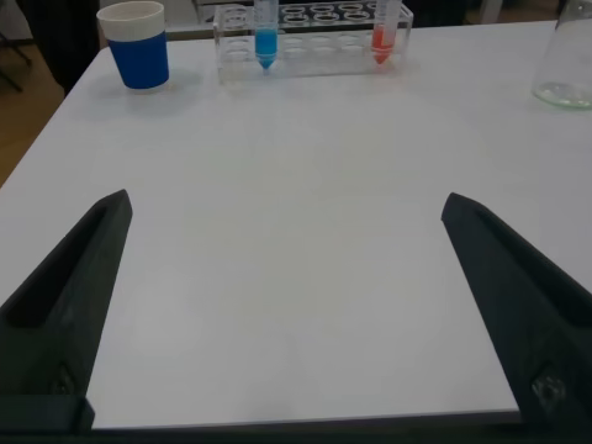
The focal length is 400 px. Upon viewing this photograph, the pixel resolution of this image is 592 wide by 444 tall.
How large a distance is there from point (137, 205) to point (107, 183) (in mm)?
48

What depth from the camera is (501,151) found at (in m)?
0.405

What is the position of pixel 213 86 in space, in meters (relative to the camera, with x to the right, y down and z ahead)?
(-0.105, -0.172, 0.499)

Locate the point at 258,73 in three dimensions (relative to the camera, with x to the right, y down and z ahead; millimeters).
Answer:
(-50, -195, 520)

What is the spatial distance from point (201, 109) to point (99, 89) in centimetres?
15.4

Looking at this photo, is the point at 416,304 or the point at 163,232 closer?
the point at 416,304

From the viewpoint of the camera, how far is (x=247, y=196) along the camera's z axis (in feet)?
1.135

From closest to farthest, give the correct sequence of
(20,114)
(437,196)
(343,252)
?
(343,252), (437,196), (20,114)

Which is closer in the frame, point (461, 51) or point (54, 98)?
point (461, 51)

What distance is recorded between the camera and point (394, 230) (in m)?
0.321

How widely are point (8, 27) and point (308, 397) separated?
3343 millimetres

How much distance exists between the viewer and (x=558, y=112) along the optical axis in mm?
461

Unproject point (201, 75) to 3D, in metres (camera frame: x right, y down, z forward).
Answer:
(-0.126, -0.195, 0.520)

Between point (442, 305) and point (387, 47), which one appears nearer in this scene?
point (442, 305)

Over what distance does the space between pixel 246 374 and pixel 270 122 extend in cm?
28.5

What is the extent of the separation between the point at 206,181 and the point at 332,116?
17.0 cm

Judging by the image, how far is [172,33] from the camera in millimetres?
1909

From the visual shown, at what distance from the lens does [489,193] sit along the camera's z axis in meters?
0.358

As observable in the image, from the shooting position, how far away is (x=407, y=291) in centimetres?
27.8

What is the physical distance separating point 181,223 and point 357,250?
0.461 feet

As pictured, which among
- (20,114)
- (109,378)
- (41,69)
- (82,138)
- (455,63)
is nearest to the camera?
(109,378)

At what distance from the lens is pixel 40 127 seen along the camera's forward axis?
1.780 m

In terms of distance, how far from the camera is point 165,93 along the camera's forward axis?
486mm
